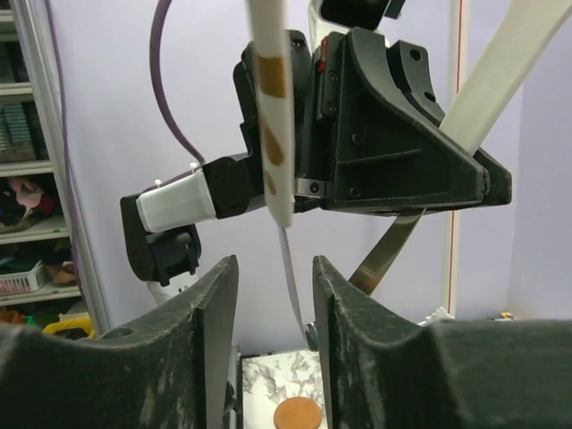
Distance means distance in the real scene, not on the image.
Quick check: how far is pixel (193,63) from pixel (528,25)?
roughly 673 millimetres
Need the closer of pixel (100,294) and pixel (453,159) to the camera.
pixel (453,159)
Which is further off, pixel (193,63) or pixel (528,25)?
pixel (193,63)
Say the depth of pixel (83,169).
roughly 701 millimetres
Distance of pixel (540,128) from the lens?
roughly 782 millimetres
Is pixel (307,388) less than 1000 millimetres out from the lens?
yes
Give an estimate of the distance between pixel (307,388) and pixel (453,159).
roughly 716 millimetres
